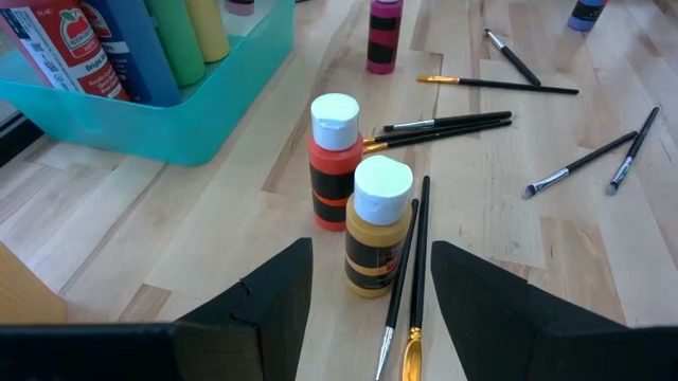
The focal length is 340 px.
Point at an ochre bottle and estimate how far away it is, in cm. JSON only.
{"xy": [377, 211], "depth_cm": 16.3}
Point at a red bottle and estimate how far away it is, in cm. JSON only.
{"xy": [50, 30], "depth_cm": 24.1}
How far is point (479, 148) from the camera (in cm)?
30.8
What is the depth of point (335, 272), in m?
0.234
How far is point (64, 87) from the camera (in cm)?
26.8
